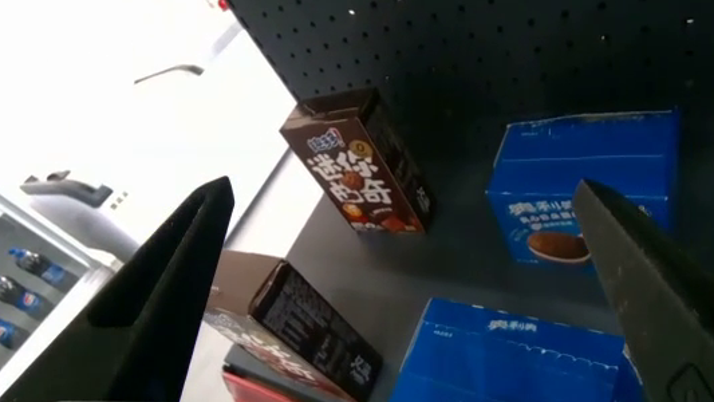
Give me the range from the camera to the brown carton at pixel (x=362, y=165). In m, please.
about 0.39 m
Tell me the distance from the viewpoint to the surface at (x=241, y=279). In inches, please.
about 11 in
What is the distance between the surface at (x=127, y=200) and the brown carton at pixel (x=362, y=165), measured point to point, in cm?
about 148 cm
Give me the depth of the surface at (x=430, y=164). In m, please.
about 0.49 m
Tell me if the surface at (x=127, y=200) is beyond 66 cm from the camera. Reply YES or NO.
YES
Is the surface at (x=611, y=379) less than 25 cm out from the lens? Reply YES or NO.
YES
